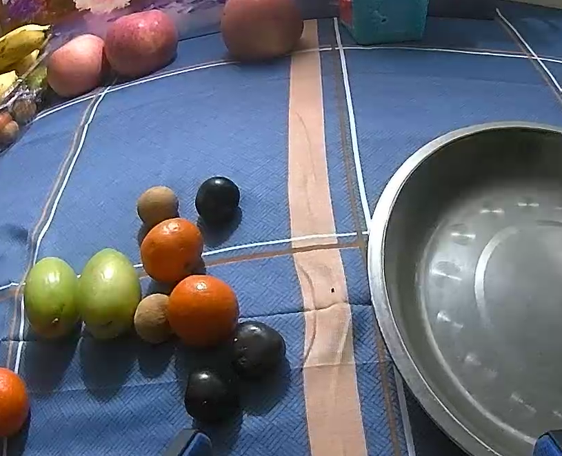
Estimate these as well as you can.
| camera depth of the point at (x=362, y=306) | 213 mm. |
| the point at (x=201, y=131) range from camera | 323 mm. |
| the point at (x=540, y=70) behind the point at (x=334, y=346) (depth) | 141 mm. |
